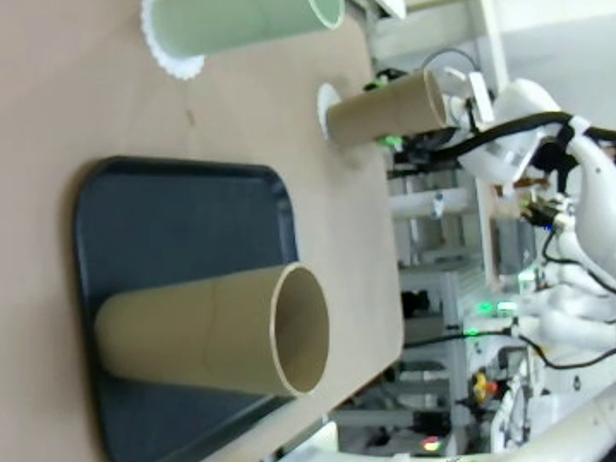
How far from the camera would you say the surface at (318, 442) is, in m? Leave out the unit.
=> 1.03
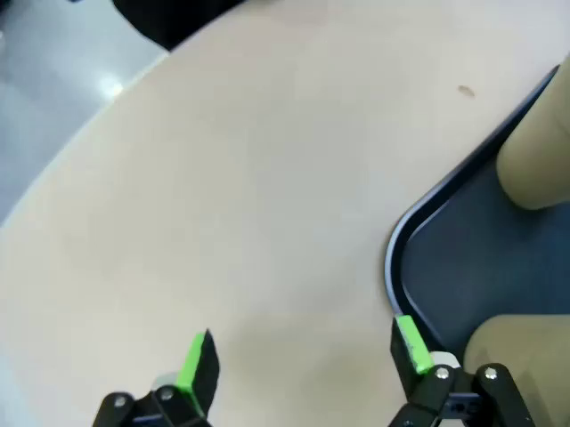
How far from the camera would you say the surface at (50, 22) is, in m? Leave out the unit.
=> 1.84
